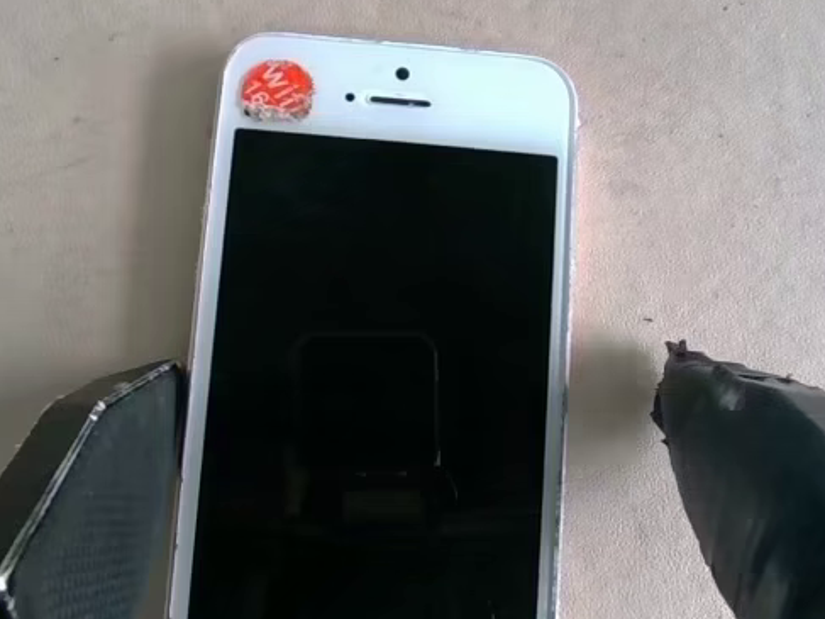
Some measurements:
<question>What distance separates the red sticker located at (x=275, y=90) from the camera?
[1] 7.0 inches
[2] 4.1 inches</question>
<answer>2</answer>
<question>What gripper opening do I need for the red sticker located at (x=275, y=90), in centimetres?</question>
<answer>1.2 centimetres.</answer>
